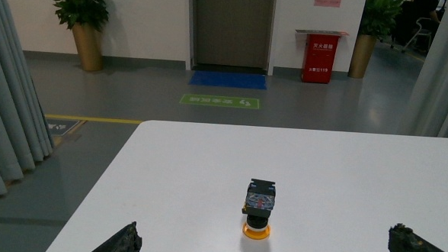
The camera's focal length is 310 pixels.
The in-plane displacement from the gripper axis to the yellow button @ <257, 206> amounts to 1.9 centimeters to the right and 14.6 centimeters down.
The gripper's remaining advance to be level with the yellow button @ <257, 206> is 21.5 centimeters.
